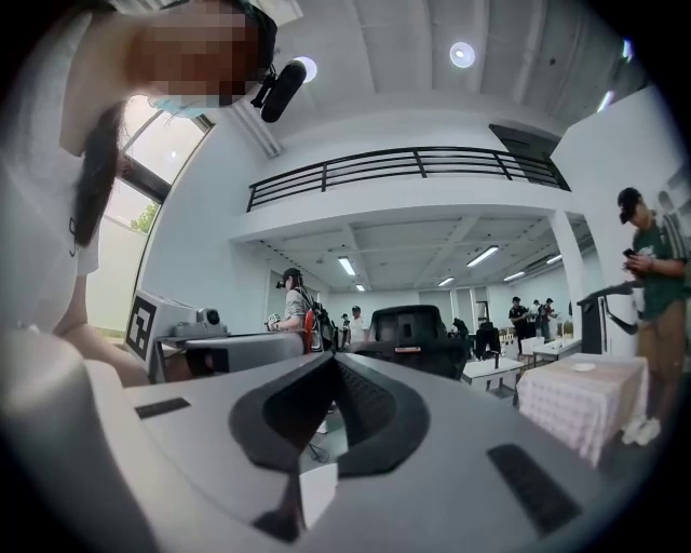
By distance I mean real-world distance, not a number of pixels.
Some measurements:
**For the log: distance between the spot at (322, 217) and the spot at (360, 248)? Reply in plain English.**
Approximately 126 cm.

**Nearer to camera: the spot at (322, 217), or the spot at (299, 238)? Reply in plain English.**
Pretty sure it's the spot at (322, 217).

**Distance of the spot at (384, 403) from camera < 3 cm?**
no

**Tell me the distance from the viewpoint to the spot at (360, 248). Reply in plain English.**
About 306 cm.

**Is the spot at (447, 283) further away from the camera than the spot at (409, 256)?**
yes

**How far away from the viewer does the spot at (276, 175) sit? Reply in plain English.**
Depth: 271 cm.

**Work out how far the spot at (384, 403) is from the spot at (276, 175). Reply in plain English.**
Roughly 353 cm.

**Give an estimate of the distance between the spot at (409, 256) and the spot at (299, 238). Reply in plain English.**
roughly 233 cm

